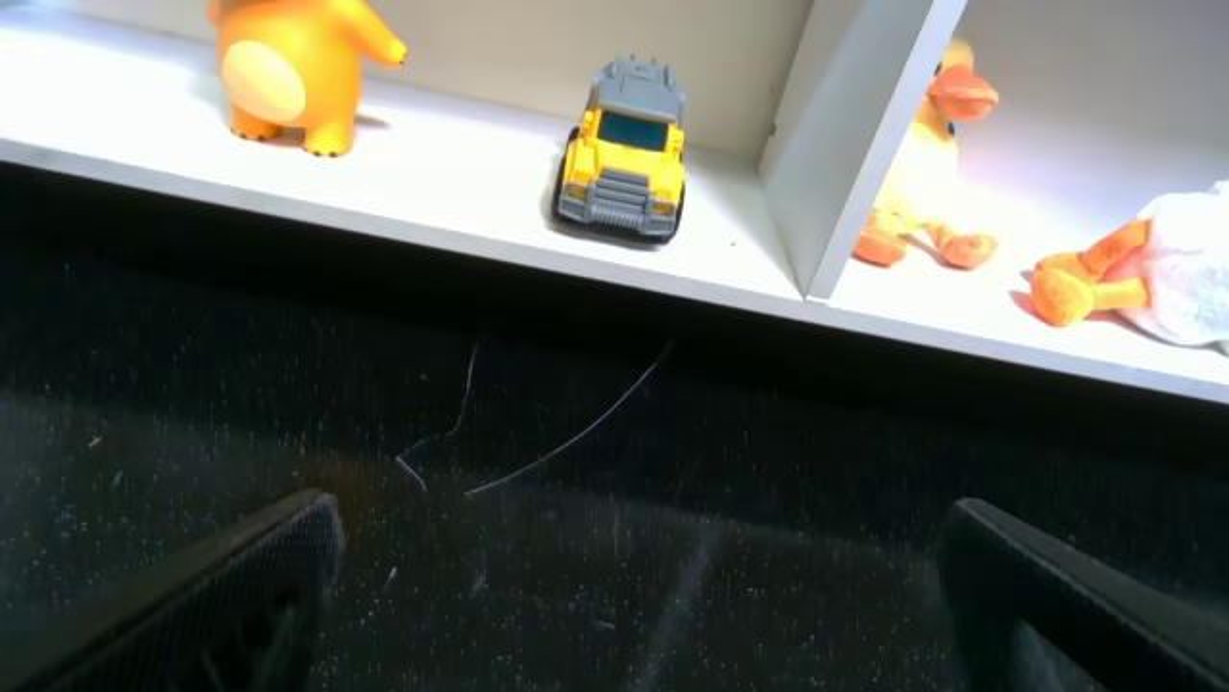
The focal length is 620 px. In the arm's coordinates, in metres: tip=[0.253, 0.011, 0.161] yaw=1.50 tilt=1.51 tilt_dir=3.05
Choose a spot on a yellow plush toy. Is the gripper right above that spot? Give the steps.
Yellow plush toy: at (292, 41)
Spot straight below the gripper: below the image
Error right in the image ≈ -0.167 m
Error up in the image ≈ 0.244 m
Image right, in the arm's axes = (cos(yaw), sin(yaw)) = (cos(1.50), sin(1.50)) = (0.071, 0.997)
Image up, in the arm's axes = (-sin(yaw), cos(yaw)) = (-0.997, 0.071)
Move = error right × image right + error up × image up = -0.167 × (0.071, 0.997) + 0.244 × (-0.997, 0.071) = (-0.255, -0.149) m
Goal = tip + move = (0.253, 0.011) + (-0.255, -0.149) = (-0.002, -0.138) m
Length of the move = √((-0.255)² + (-0.149)²) = 0.295 m
Lined up (within 0.02 m)? 0.295 ≥ 0.02, so no
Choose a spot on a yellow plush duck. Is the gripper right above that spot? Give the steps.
Yellow plush duck: at (918, 193)
Spot straight below the gripper: below the image
Error right in the image ≈ 0.160 m
Error up in the image ≈ 0.286 m
Image right, in the arm's axes = (cos(yaw), sin(yaw)) = (cos(1.50), sin(1.50)) = (0.071, 0.997)
Image up, in the arm's axes = (-sin(yaw), cos(yaw)) = (-0.997, 0.071)
Move = error right × image right + error up × image up = 0.160 × (0.071, 0.997) + 0.286 × (-0.997, 0.071) = (-0.274, 0.180) m
Goal = tip + move = (0.253, 0.011) + (-0.274, 0.180) = (-0.021, 0.191) m
Length of the move = √((-0.274)² + 0.180²) = 0.328 m
Lined up (within 0.02 m)? 0.328 ≥ 0.02, so no
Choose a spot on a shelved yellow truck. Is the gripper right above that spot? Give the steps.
Shelved yellow truck: at (621, 185)
Spot straight below the gripper: below the image
Error right in the image ≈ -0.004 m
Error up in the image ≈ 0.212 m
Image right, in the arm's axes = (cos(yaw), sin(yaw)) = (cos(1.50), sin(1.50)) = (0.071, 0.997)
Image up, in the arm's axes = (-sin(yaw), cos(yaw)) = (-0.997, 0.071)
Move = error right × image right + error up × image up = -0.004 × (0.071, 0.997) + 0.212 × (-0.997, 0.071) = (-0.212, 0.011) m
Goal = tip + move = (0.253, 0.011) + (-0.212, 0.011) = (0.041, 0.022) m
Length of the move = √((-0.212)² + 0.011²) = 0.212 m
Lined up (within 0.02 m)? 0.212 ≥ 0.02, so no
